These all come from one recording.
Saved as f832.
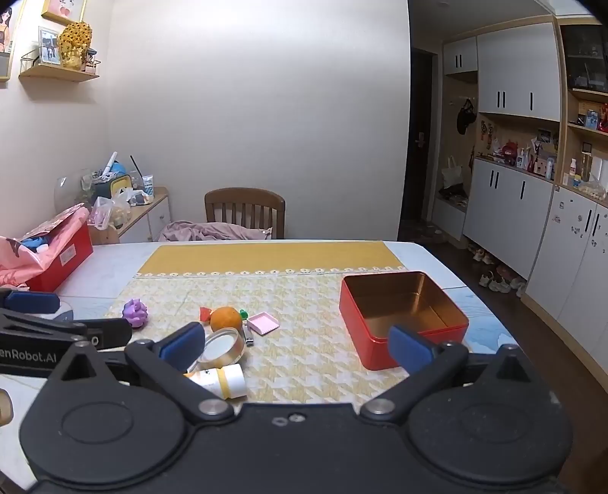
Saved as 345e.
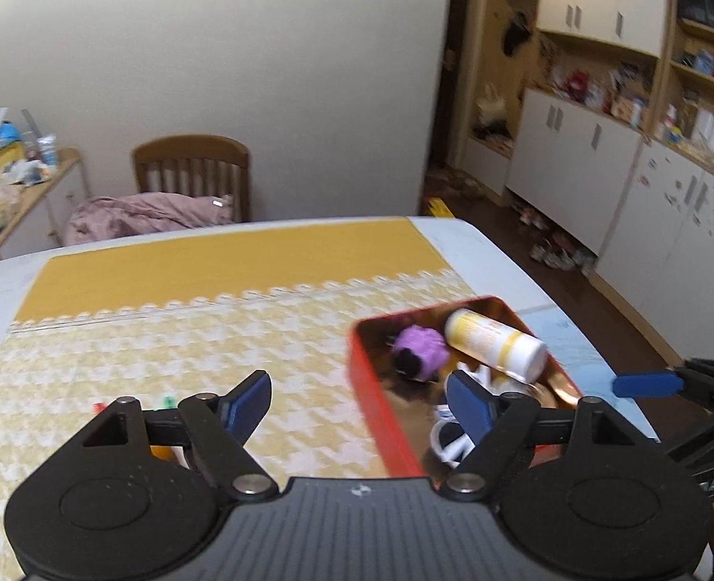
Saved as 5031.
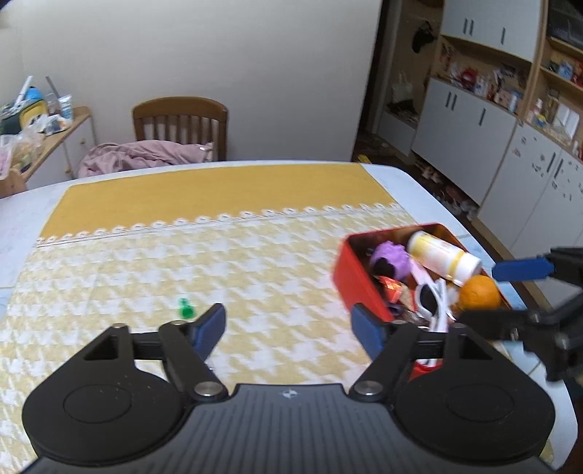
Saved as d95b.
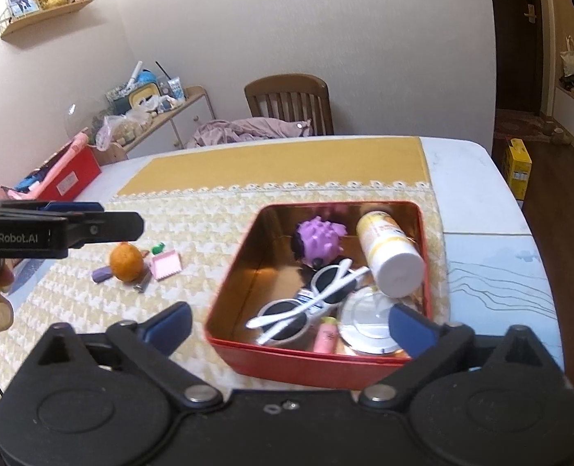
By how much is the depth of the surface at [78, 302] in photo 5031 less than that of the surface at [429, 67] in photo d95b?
2.3 feet

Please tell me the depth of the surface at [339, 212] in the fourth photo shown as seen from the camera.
1.1 feet

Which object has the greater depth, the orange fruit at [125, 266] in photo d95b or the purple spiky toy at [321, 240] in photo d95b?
The orange fruit

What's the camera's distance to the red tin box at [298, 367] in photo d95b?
0.7 feet

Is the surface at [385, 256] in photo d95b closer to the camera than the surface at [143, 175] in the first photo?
Yes

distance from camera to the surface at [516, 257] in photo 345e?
6.7 feet

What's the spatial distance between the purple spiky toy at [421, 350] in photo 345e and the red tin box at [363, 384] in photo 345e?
0.2 feet

